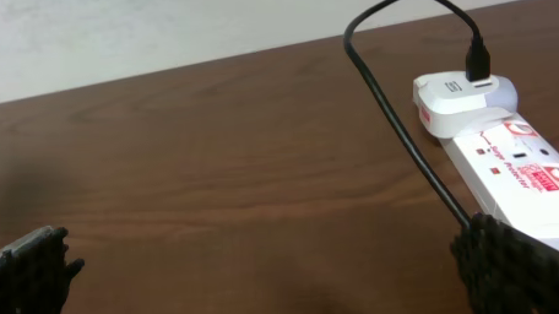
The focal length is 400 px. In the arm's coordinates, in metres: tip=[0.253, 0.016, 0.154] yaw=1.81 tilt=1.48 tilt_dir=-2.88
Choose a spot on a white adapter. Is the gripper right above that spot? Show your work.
White adapter: at (532, 191)
Going straight down, the gripper lands: below the picture
Error right in the picture ≈ 0.157 m
Error up in the picture ≈ 0.136 m
Picture right, in the arm's axes = (cos(yaw), sin(yaw)) = (cos(1.81), sin(1.81)) = (-0.237, 0.972)
Picture up, in the arm's axes = (-sin(yaw), cos(yaw)) = (-0.972, -0.237)
Move = error right × picture right + error up × picture up = 0.157 × (-0.237, 0.972) + 0.136 × (-0.972, -0.237) = (-0.169, 0.120) m
Goal = tip + move = (0.253, 0.016) + (-0.169, 0.120) = (0.084, 0.136) m
Length of the move = √((-0.169)² + 0.120²) = 0.207 m
Lined up (within 0.02 m)? 0.207 ≥ 0.02, so no
